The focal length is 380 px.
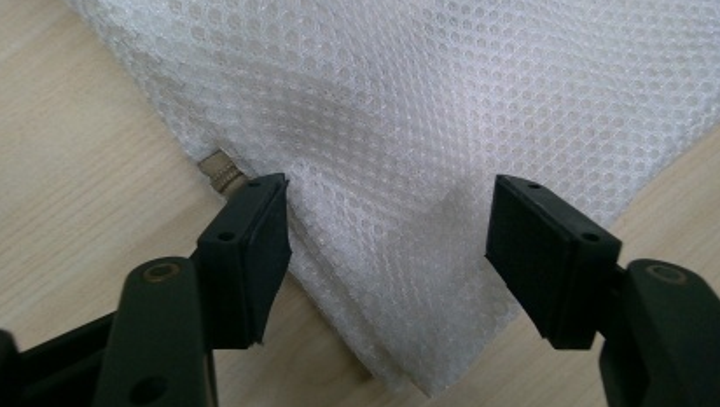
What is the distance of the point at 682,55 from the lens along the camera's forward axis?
11.7 cm

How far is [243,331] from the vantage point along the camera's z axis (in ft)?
0.229

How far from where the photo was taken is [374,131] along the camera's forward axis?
0.101m

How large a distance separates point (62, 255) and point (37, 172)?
25mm

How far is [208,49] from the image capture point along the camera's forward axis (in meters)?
0.094

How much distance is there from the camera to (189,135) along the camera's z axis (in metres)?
0.100

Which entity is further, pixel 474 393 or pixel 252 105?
pixel 474 393

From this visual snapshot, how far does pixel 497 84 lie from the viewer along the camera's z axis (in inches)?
4.36

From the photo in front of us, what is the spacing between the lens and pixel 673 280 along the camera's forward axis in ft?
0.209

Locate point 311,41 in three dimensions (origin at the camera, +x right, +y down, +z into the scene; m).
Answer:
(-0.013, -0.045, 0.105)

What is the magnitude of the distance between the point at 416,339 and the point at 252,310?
0.051 m

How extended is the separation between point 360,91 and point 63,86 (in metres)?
0.087

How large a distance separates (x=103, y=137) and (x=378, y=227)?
8.5cm

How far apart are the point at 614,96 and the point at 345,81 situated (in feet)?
0.272

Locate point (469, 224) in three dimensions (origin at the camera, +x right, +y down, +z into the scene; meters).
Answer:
(0.031, 0.006, 0.107)

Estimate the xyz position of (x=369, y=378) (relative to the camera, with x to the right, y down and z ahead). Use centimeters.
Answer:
(0.3, 5.2, 11.4)

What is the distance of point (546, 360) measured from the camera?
0.400 ft

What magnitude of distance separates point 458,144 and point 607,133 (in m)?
0.046

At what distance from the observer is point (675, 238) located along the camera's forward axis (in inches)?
5.00
